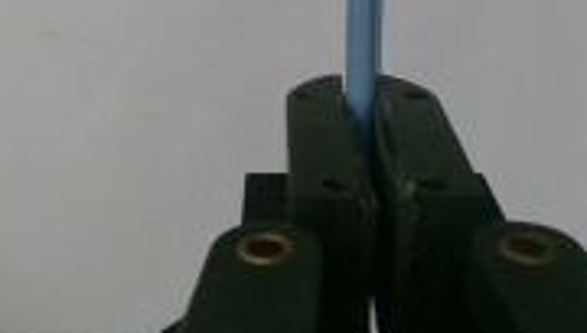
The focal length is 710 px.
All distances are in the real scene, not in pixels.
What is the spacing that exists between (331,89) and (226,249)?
0.146 feet

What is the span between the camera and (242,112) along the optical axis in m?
0.31

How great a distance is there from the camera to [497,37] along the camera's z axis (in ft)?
0.93

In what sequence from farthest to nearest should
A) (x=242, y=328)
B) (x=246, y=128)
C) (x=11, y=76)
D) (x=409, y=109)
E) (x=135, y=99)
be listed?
1. (x=11, y=76)
2. (x=135, y=99)
3. (x=246, y=128)
4. (x=409, y=109)
5. (x=242, y=328)

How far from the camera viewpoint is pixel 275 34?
315mm

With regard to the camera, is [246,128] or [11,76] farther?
[11,76]

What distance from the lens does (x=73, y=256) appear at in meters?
0.32

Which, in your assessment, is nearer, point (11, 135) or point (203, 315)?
point (203, 315)

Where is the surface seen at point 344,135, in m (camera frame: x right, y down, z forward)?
(0.007, -0.004, 0.092)

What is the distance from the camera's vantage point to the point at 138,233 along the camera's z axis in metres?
0.31

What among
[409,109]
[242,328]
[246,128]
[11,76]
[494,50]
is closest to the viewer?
[242,328]

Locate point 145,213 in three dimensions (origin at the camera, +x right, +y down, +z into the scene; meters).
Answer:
(-0.065, 0.020, 0.313)

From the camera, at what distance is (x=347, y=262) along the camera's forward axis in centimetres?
8.2

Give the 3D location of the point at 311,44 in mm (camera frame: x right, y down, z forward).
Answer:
(8, -54, 308)

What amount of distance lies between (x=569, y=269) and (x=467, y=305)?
0.42 inches

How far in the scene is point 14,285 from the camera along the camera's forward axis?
1.063 feet

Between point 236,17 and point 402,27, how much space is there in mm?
78

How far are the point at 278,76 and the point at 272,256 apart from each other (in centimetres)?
24.1

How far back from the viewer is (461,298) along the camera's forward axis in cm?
8.1

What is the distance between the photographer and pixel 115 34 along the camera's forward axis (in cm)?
34.3

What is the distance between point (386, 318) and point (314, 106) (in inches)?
1.22

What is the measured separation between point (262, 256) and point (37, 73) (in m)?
0.31

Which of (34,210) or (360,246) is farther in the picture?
(34,210)
